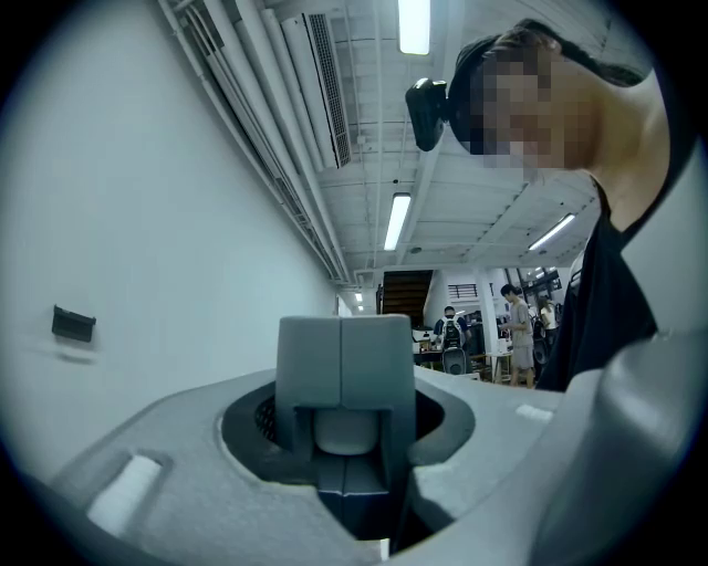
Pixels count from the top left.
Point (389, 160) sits 5.1 ft from the camera.
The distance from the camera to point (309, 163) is 4.2 ft.
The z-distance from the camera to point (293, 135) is 3.3 ft.
